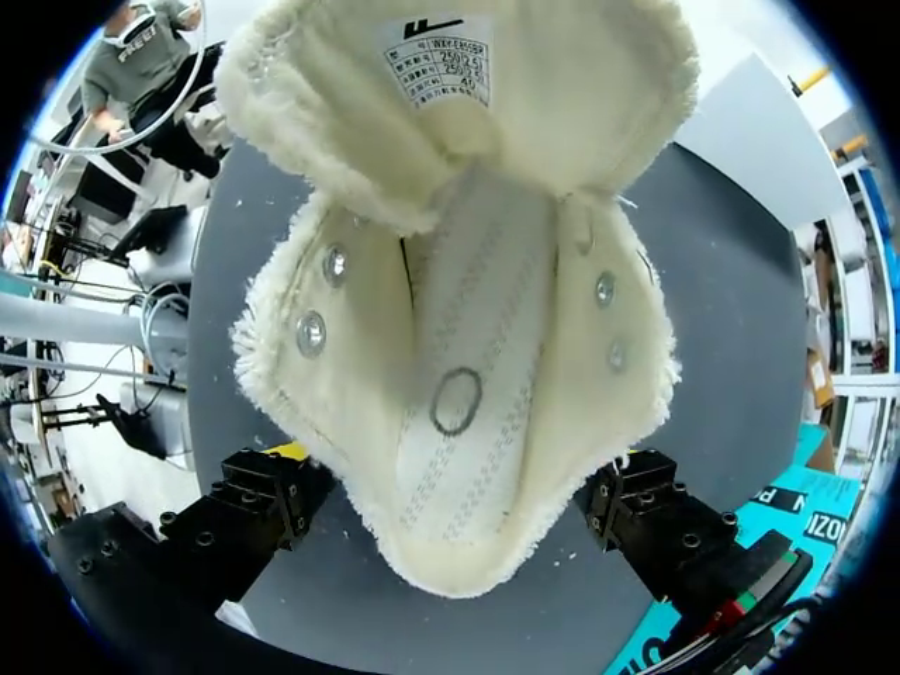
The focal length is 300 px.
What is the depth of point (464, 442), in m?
0.137
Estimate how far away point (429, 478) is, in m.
0.134
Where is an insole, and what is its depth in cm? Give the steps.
Pixel: (483, 273)
Opposite edges: (418, 351), (539, 359)
Size in pixels = √((539 − 418)² + (359 − 351)²) = 121 px
Real size ≈ 6.0 cm
Depth = focal length × real size ÷ size in pixels = 300 × 6.0 ÷ 121 = 14.9 cm
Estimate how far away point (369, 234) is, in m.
0.083
